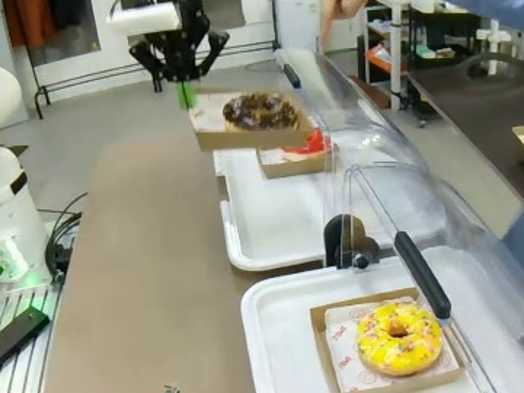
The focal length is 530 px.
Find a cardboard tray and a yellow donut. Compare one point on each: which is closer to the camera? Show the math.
Cardboard tray: pixel (207, 120), depth: about 62.8 cm
Yellow donut: pixel (398, 336), depth: about 56.3 cm
Depths: 56.3 < 62.8
Closer to the camera: yellow donut
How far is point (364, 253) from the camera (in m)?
0.658
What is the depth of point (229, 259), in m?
0.734
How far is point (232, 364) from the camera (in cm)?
58.4
